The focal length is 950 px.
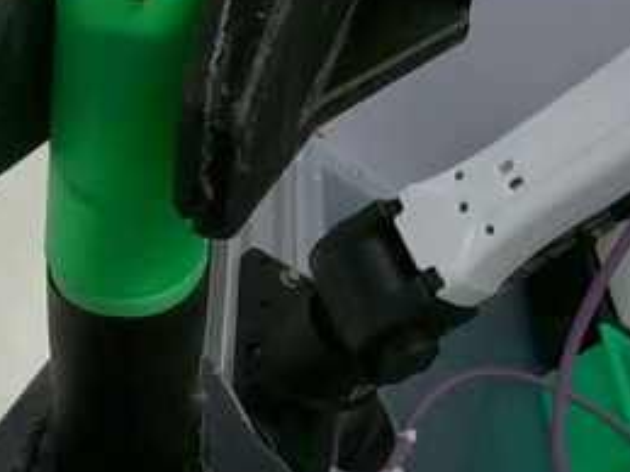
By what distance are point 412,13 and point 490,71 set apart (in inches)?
27.35

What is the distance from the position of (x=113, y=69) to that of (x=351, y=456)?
57.0 centimetres

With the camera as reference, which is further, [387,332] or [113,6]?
[387,332]

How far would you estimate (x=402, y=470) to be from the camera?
0.65m

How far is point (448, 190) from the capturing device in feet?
1.69

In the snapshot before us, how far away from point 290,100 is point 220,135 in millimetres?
18

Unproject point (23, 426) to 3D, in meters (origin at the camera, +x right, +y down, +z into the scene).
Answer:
(-0.034, 0.022, 0.106)

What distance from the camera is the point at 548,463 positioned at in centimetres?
80.6

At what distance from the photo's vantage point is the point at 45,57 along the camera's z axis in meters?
0.09

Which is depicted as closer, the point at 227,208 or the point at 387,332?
the point at 227,208

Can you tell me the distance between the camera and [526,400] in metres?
0.84

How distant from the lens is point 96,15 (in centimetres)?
7.8

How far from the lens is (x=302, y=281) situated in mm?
693

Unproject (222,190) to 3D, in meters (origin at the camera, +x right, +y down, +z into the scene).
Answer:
(-0.008, -0.004, 0.079)

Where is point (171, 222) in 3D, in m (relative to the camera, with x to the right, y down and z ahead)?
(-0.014, -0.001, 0.089)

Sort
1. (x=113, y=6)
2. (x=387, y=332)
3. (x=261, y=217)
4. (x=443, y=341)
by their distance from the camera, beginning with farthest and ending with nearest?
(x=443, y=341)
(x=261, y=217)
(x=387, y=332)
(x=113, y=6)

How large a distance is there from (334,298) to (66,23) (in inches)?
18.39

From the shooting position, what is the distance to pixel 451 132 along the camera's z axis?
2.788 ft

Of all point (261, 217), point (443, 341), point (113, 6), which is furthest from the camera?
point (443, 341)

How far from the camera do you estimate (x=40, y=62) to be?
0.277 ft

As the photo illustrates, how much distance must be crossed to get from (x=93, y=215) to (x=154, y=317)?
1.3cm

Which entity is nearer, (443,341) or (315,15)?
(315,15)
